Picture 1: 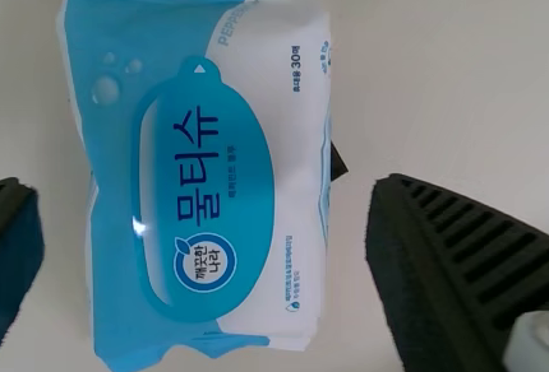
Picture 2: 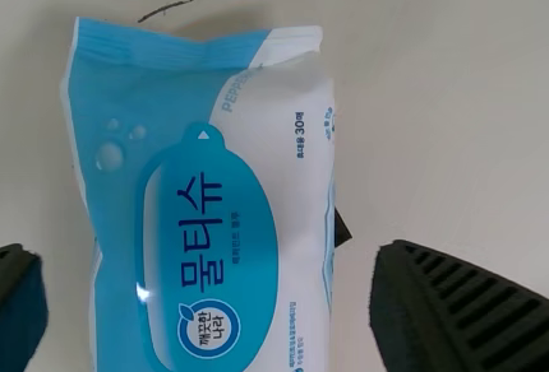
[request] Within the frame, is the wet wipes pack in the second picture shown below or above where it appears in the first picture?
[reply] below
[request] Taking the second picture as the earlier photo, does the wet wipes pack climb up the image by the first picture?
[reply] yes
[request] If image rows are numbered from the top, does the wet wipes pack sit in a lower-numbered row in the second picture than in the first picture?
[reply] no
